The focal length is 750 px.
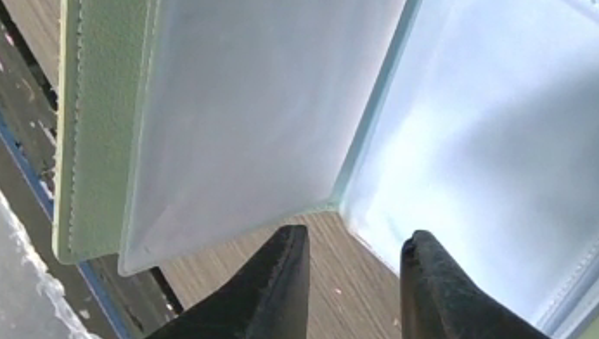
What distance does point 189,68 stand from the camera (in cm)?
14.4

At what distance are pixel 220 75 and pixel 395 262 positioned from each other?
7.4 cm

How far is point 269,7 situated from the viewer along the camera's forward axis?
0.15 meters

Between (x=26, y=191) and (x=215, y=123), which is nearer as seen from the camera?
(x=215, y=123)

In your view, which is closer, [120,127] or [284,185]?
[120,127]

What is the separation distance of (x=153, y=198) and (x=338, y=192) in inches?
2.24

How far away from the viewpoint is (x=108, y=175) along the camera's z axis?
15.4 centimetres

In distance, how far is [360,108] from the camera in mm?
182

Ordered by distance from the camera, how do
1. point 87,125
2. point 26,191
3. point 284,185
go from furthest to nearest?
point 26,191 > point 284,185 > point 87,125

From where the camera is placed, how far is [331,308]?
246 mm

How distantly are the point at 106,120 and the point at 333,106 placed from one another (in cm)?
5.6

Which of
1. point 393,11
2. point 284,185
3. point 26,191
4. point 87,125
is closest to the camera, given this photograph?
point 87,125

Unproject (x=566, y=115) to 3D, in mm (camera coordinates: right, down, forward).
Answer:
(53, -11, 143)

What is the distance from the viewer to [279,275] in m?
0.12

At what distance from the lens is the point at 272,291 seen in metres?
0.11

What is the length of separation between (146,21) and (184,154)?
0.120 feet

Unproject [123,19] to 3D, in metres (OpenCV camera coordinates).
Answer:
(-0.030, -0.026, 0.130)

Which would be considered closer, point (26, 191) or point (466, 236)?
point (466, 236)

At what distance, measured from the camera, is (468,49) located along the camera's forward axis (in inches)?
6.13

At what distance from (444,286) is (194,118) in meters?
0.07

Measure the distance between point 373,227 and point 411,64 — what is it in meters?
0.05

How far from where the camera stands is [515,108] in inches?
5.98

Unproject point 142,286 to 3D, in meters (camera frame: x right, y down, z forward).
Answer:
(-0.070, 0.053, 0.351)
